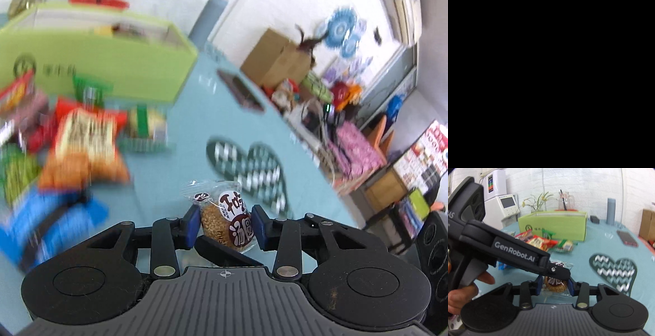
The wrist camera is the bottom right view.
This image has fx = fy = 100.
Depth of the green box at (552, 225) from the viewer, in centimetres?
About 34.7 cm.

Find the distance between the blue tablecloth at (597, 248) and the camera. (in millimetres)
299 mm, roughly.

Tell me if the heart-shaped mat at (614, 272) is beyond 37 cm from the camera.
no

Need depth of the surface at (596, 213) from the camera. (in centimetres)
69.3 cm or so.

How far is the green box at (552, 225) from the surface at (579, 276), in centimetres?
approx 22.0 cm

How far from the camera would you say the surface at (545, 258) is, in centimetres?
It's roughly 8.7 cm from the lens.

